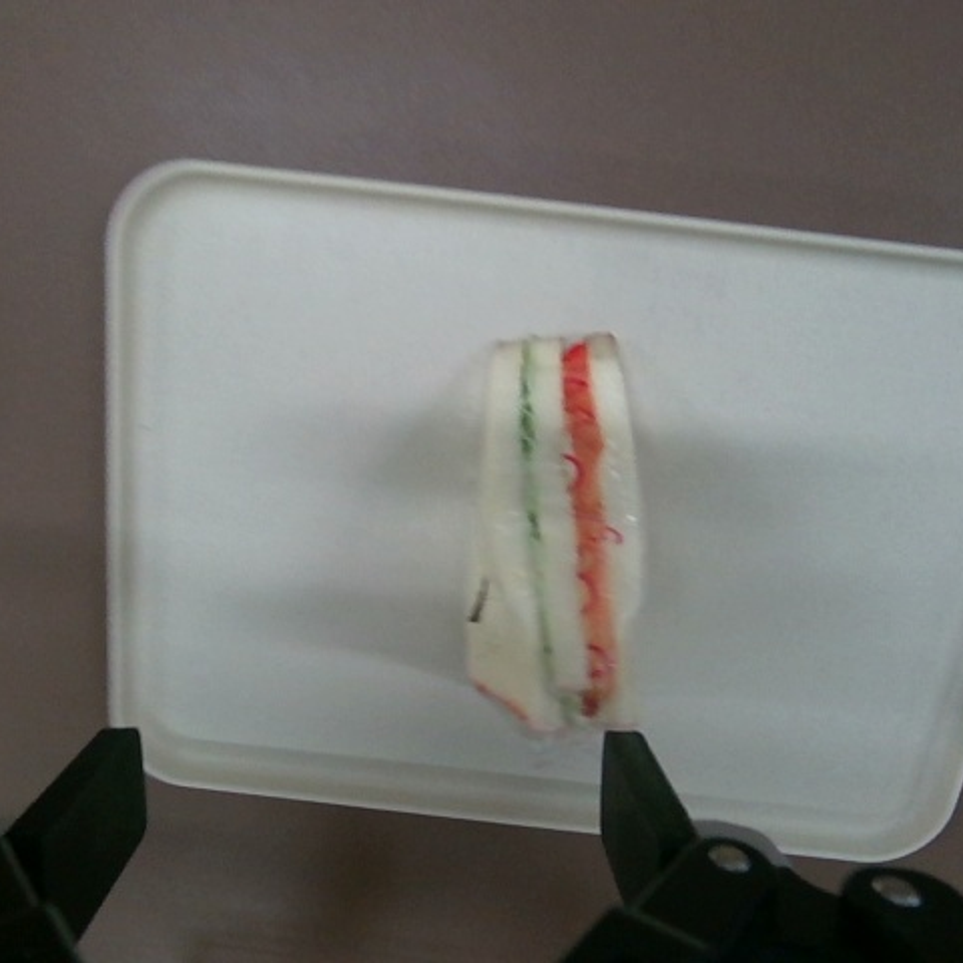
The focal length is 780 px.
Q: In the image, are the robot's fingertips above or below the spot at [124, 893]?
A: The robot's fingertips appear above the spot at [124, 893] in the image.
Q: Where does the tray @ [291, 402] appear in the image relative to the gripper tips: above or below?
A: The tray @ [291, 402] appears above the gripper tips in the image.
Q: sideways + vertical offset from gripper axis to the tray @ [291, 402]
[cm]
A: The sideways and vertical offset from the gripper's axis to the tray @ [291, 402] is 5 cm to the left and 6 cm up.
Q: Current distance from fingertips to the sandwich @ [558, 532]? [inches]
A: The sandwich @ [558, 532] lies roughly 4 in from the fingertips.
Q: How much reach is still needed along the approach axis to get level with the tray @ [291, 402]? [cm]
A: Moving straight along its axis, the tool tip reaches the level of the tray @ [291, 402] after 16 cm.
